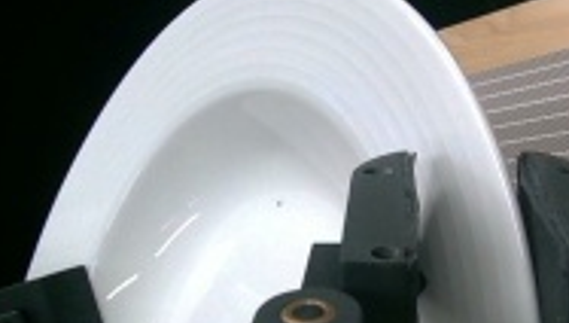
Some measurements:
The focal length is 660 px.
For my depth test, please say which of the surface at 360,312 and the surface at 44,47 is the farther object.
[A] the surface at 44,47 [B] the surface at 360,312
[A]
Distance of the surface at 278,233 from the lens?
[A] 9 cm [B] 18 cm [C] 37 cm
[B]
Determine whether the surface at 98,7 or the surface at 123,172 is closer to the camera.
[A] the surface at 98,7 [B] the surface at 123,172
[B]
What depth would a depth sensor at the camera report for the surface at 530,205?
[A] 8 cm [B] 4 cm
[A]
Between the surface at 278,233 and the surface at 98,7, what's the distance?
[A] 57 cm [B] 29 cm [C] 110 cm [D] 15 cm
[C]
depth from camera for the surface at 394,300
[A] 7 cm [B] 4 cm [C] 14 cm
[A]
